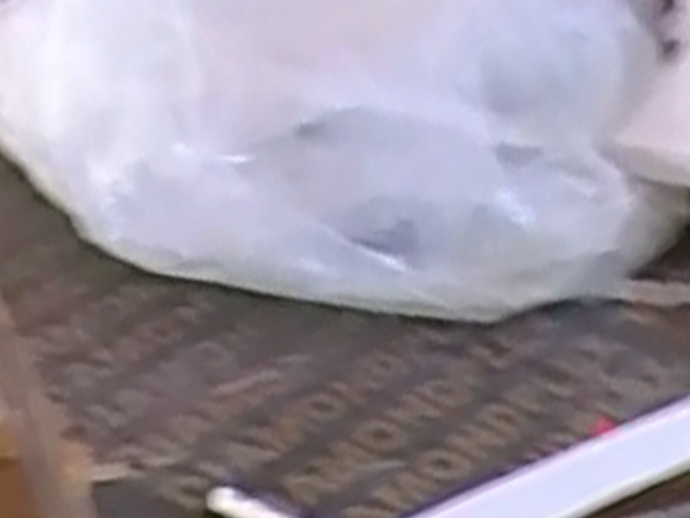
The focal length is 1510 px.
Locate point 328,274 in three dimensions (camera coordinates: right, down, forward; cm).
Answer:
(-1.3, 1.2, 123.7)

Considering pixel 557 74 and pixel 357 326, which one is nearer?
pixel 357 326

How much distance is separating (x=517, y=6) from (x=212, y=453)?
0.566 m

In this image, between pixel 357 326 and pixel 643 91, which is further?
pixel 643 91

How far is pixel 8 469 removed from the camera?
1.723m

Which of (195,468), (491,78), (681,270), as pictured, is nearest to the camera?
(195,468)

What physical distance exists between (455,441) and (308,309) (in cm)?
19.8

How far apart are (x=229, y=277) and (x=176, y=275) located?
47 millimetres

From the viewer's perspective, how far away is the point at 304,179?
1.305 meters

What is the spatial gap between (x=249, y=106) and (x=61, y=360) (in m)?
0.260

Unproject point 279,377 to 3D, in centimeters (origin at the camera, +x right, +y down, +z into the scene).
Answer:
(-4.9, 9.0, 114.0)

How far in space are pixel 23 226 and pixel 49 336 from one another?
0.232 m

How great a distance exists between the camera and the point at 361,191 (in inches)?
52.53

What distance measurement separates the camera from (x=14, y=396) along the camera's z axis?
1.090 meters

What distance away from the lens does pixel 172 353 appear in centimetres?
115.5

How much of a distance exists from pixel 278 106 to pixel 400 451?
1.126 feet

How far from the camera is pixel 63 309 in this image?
1.208m

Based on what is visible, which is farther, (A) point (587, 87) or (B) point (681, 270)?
(A) point (587, 87)

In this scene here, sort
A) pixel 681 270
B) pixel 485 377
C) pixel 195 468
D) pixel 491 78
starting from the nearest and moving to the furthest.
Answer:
pixel 195 468
pixel 485 377
pixel 681 270
pixel 491 78

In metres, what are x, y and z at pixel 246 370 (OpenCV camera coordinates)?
(-0.075, 0.084, 1.139)

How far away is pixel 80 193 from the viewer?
50.52 inches

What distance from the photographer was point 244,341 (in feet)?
3.829

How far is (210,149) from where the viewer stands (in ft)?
4.050
